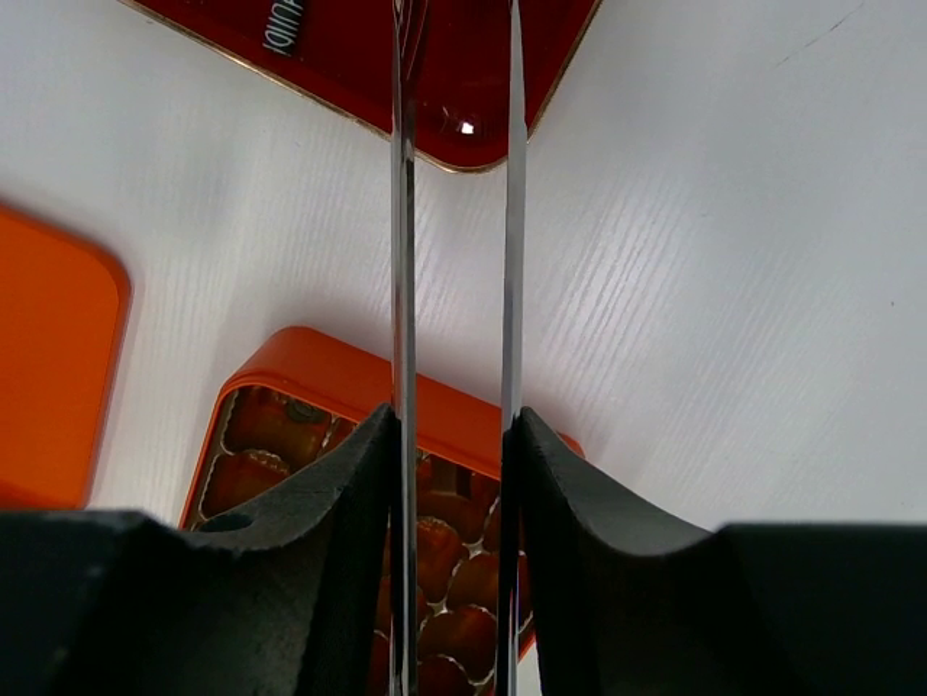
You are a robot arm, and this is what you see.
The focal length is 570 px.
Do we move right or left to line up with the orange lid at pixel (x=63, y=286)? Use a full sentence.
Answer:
Relative to the end effector, the orange lid at pixel (x=63, y=286) falls on the left.
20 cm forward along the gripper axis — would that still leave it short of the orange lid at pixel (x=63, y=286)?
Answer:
no
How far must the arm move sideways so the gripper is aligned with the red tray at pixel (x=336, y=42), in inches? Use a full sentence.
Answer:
The side-to-side move that centers the gripper on the red tray at pixel (x=336, y=42) is 2 in to the left.
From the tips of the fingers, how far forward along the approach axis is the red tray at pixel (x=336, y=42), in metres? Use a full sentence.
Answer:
Measured along the approach axis, the fingertips are short of the red tray at pixel (x=336, y=42) by 0.16 m.
